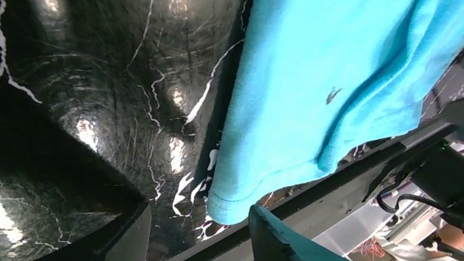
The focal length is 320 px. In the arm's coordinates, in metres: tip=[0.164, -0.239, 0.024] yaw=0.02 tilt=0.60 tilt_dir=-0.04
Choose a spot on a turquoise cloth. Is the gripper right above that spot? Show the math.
Turquoise cloth: pixel (347, 46)
Spot straight below the gripper: (180, 188)
Gap right in the picture ≈ 0.084 m
Gap up in the picture ≈ 0.053 m
Picture right, in the arm's axes = (cos(yaw), sin(yaw)) = (cos(0.02), sin(0.02)) = (1.000, 0.020)
Picture up, in the arm's axes = (-sin(yaw), cos(yaw)) = (-0.020, 1.000)
Move = gap right × picture right + gap up × picture up = 0.084 × (1.000, 0.020) + 0.053 × (-0.020, 1.000) = (0.083, 0.055) m
New position = tip + move = (0.164, -0.239) + (0.083, 0.055) = (0.247, -0.184) m
Length of the move = √(0.083² + 0.055²) = 0.100 m
Lined up (within 0.02 m)? 0.100 ≥ 0.02, so no
